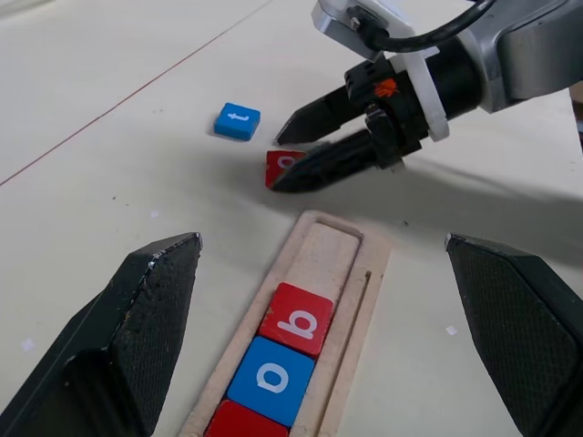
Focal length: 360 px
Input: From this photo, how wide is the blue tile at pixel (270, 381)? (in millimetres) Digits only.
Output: 31
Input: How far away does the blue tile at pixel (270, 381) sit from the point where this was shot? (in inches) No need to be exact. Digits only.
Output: 6
